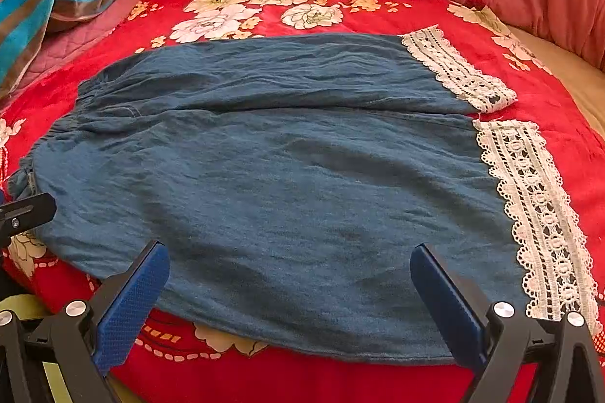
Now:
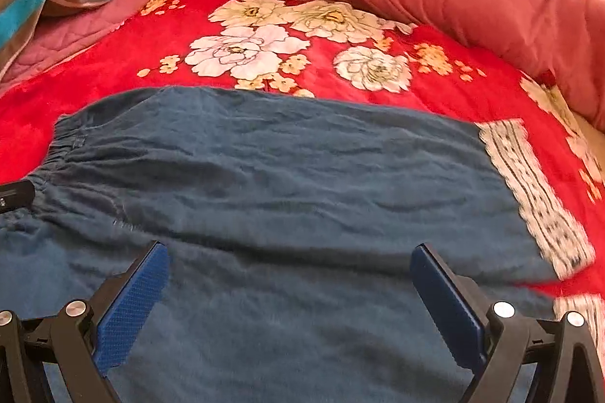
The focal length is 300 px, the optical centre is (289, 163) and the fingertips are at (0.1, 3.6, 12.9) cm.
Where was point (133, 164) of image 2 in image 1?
[140, 85]
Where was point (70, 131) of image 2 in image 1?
[91, 87]
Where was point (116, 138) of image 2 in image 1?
[126, 77]
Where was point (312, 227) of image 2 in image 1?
[259, 87]
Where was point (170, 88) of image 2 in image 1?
[161, 48]
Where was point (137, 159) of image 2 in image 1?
[143, 82]
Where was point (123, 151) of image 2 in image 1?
[133, 80]
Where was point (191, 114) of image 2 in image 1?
[177, 57]
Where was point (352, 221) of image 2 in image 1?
[288, 83]
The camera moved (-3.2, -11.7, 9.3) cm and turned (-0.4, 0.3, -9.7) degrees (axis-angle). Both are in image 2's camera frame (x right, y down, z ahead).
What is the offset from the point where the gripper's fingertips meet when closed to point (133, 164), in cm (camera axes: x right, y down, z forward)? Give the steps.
In image 1: (140, 85)
Lens distortion: too large to triangulate
Depth: about 20.7 cm
Right of the camera: about -11.9 cm
Down from the camera: about 0.0 cm
From the fingertips = (right, down, depth) - fingertips = (-11.9, 0.0, 20.7) - (0.1, 3.6, 12.9) = (-12.0, -3.6, 7.8) cm
Would the fingertips close on that exact spot? no
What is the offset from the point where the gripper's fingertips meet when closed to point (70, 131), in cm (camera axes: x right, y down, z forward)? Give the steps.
In image 1: (91, 87)
Lens distortion: too large to triangulate
Depth: about 23.8 cm
Right of the camera: about -21.7 cm
Down from the camera: about -3.2 cm
From the fingertips = (right, down, depth) - fingertips = (-21.7, -3.2, 23.8) - (0.1, 3.6, 12.9) = (-21.8, -6.8, 10.9) cm
Would the fingertips close on that exact spot? no
